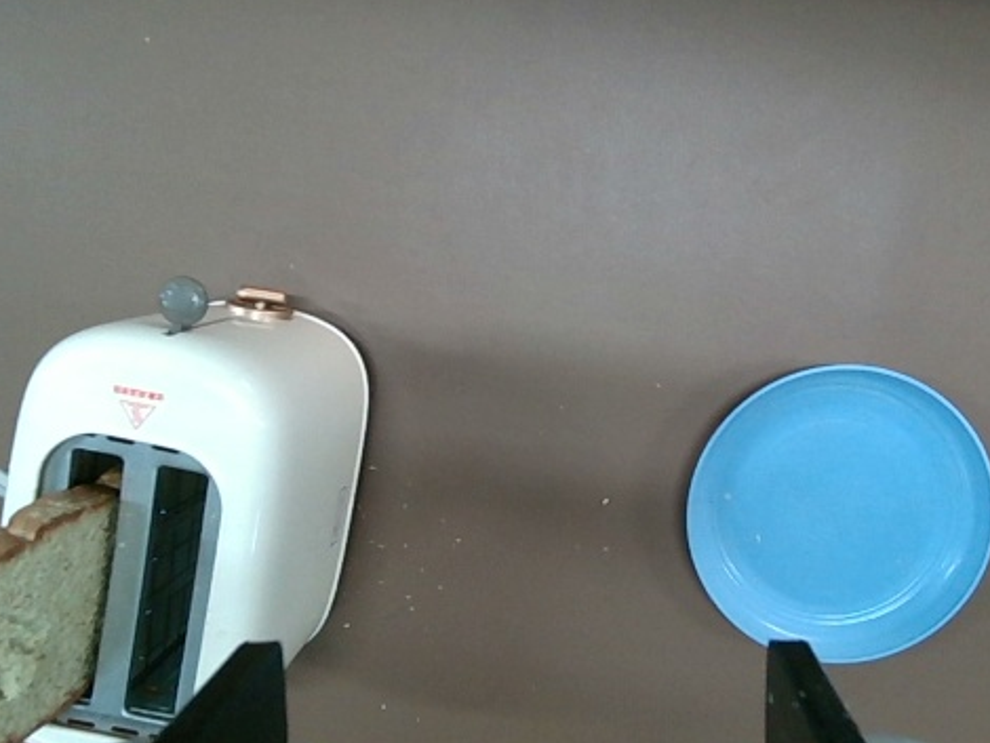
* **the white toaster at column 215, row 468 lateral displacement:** 16.0 cm left.
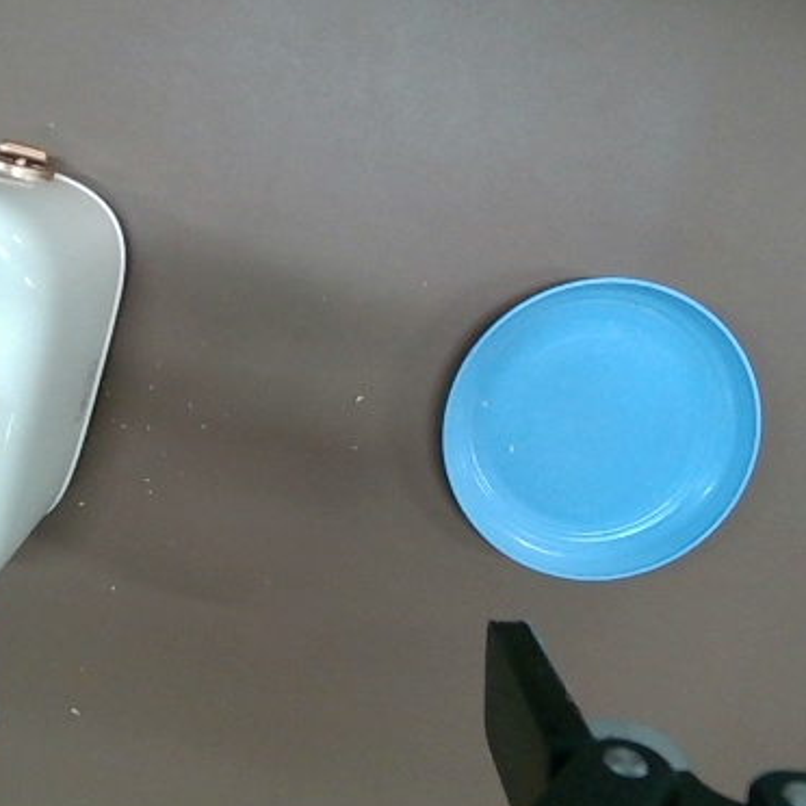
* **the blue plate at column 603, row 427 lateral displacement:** 20.9 cm right.
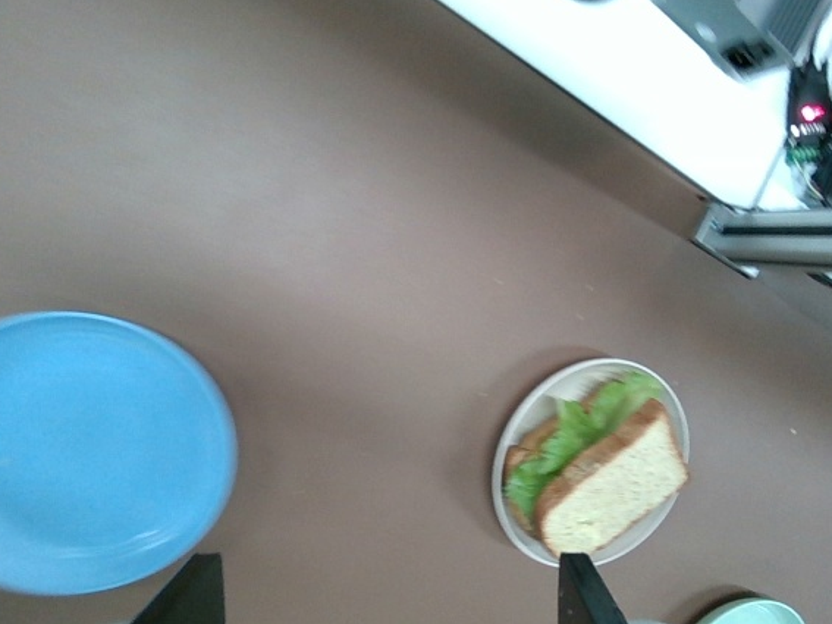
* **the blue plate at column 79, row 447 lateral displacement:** 23.6 cm left.
